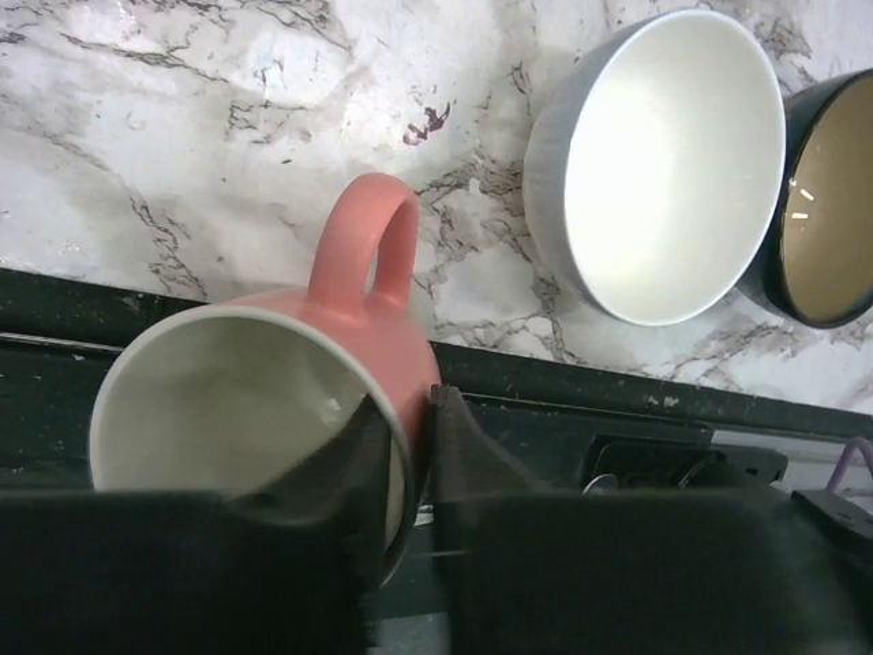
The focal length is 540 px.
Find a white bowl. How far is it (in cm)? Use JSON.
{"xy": [656, 156], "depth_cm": 25.6}
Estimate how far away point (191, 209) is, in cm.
19.3
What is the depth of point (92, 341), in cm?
19.3
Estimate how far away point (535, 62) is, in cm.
23.6
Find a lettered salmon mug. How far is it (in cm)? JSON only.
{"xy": [228, 392], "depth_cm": 16.0}
